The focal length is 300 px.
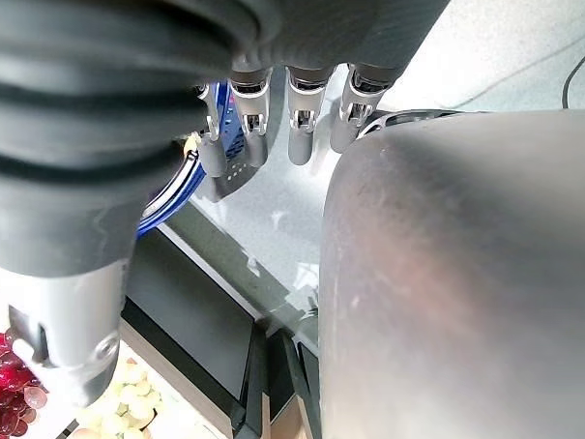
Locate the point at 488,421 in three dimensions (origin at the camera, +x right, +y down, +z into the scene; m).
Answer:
(0.046, 0.047, 0.071)

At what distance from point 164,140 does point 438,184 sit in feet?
0.33

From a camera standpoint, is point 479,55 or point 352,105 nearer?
point 352,105

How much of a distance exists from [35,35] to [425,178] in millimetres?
125

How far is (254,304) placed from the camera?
81.6 cm

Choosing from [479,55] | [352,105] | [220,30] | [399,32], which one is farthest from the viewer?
[479,55]

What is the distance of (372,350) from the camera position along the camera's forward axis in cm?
9.9

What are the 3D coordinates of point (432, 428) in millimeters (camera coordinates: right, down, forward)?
(36, 53, 77)

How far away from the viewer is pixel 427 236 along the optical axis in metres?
0.11

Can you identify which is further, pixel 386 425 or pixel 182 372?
pixel 182 372

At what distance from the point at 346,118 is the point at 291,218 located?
0.60 m

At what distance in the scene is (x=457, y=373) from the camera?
80 millimetres

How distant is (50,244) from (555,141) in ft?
0.54

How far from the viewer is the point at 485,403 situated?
0.240ft

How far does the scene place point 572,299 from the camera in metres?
0.08

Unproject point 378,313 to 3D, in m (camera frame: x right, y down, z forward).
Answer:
(0.029, 0.032, 0.104)

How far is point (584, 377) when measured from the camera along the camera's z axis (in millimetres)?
68

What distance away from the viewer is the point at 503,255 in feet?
0.31

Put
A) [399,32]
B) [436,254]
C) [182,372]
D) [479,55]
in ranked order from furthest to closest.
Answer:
[479,55]
[182,372]
[436,254]
[399,32]

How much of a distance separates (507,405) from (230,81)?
0.14 metres

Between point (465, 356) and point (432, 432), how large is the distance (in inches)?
0.83

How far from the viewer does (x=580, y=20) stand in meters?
0.58

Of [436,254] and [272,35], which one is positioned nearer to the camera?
[272,35]
